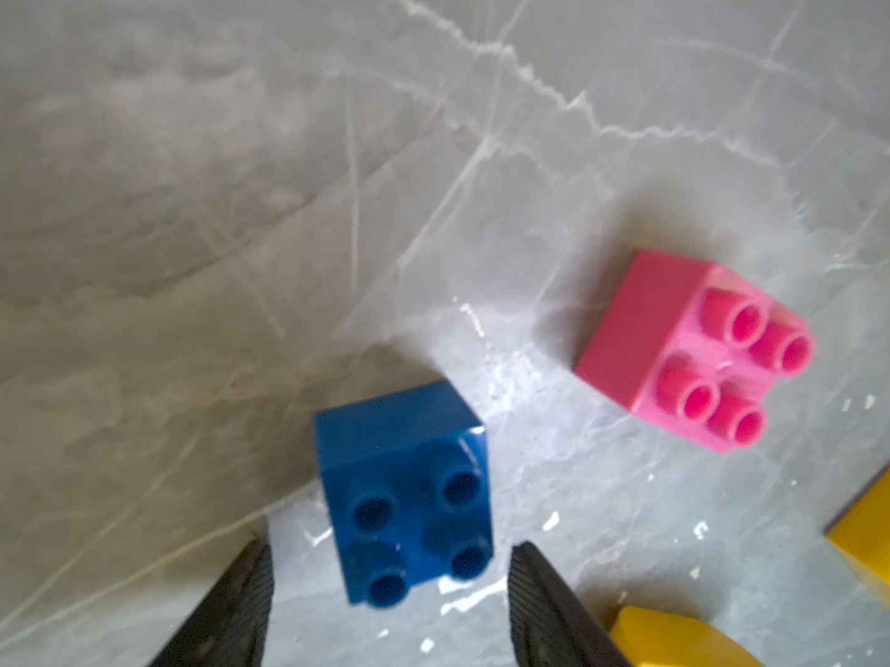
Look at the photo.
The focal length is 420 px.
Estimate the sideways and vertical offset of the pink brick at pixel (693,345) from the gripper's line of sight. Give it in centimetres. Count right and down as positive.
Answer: (6.3, -4.7)
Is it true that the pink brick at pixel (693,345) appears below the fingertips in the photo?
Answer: no
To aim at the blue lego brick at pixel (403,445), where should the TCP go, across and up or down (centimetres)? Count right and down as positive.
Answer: (0.3, -3.7)
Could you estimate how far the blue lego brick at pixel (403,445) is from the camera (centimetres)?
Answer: 7.4
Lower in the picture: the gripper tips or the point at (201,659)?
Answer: the point at (201,659)
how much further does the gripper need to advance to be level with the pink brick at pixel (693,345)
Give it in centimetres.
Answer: 1.2
